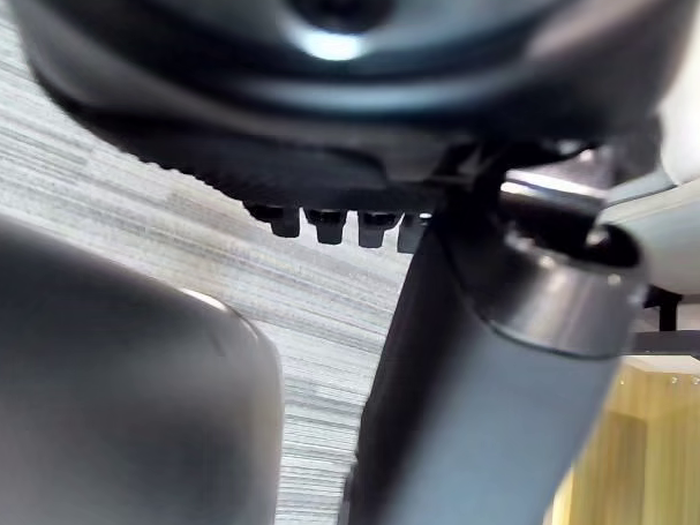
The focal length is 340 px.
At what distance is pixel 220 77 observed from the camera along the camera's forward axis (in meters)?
0.04

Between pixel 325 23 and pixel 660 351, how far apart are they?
0.55 meters

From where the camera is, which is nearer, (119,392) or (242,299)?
(119,392)

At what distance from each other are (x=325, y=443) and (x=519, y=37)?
0.65m

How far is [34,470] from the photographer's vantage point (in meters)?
0.13

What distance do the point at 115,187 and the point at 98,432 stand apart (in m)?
0.45

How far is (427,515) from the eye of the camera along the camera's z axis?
45 mm

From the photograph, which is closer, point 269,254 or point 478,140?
point 478,140

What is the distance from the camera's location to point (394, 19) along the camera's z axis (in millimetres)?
37

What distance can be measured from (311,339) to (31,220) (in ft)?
1.37

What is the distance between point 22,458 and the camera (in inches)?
4.94

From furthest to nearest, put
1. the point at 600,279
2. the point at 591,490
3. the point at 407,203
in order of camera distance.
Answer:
the point at 591,490 → the point at 407,203 → the point at 600,279

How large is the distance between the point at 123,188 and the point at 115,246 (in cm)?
8.5

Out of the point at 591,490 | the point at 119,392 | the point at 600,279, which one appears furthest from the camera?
the point at 591,490

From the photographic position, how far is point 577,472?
0.45 metres

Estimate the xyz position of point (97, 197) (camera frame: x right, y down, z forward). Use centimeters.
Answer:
(-35.1, -8.9, 49.4)

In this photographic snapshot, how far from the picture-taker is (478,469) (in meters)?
0.04

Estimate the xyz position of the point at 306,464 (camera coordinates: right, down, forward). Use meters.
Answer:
(-0.075, 0.343, 0.567)

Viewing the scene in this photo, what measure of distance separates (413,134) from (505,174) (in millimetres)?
14

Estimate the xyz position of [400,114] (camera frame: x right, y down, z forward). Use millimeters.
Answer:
(6, -19, 45)

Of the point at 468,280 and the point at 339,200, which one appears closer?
the point at 468,280

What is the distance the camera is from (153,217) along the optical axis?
1.703 ft

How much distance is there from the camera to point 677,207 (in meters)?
0.60
